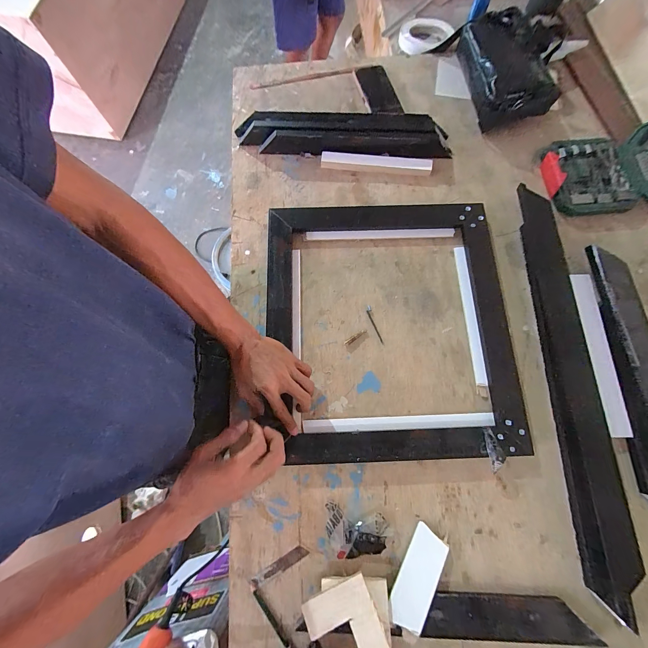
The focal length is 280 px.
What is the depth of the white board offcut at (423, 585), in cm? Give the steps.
Endpoints: (434, 533), (400, 628)
Physical size ≈ 14.3 cm
Apparent size = √((434 - 400)² + (628 - 533)²) = 101 px
Depth = focal length · physical size / apparent size = 280 · 14.3 / 101 = 39.6 cm
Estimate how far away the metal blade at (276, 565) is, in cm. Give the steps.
Endpoints: (250, 587), (306, 548)
Physical size ≈ 10.2 cm
Apparent size = √((306 - 250)² + (587 - 548)²) = 68 px
Depth = focal length · physical size / apparent size = 280 · 10.2 / 68 = 42.0 cm
